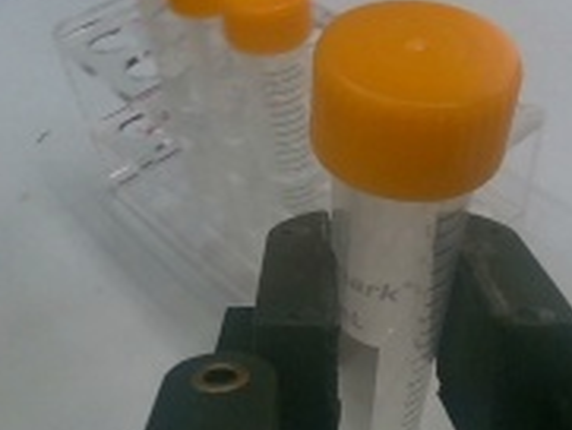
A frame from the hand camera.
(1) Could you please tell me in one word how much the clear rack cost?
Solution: Unknown
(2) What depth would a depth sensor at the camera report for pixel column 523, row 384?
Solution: 73 mm.
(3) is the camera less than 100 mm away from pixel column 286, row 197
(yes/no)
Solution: No.
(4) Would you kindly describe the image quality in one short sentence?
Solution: The image is soft and slightly blurry, with little fine detail.
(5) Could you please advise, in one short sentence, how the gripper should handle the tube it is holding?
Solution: Hold it upright with a gentle, steady grip so that it doesn't slip or get squeezed out of shape.
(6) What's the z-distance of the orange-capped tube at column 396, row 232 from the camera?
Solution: 69 mm.
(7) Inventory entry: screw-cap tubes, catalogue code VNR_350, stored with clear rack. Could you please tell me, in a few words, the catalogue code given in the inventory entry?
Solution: The code is VNR_350.
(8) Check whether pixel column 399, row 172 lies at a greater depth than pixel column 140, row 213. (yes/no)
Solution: No.
